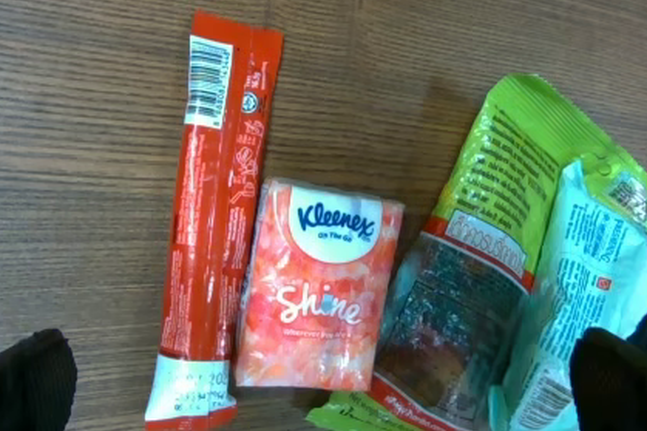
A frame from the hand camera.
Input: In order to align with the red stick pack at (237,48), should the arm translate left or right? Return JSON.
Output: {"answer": "left"}
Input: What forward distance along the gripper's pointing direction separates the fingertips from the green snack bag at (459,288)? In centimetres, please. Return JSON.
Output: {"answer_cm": 9.5}
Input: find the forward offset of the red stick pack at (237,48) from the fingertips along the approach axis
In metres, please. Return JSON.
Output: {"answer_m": 0.120}
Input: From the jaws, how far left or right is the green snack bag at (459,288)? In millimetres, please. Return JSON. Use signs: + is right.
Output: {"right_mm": 56}
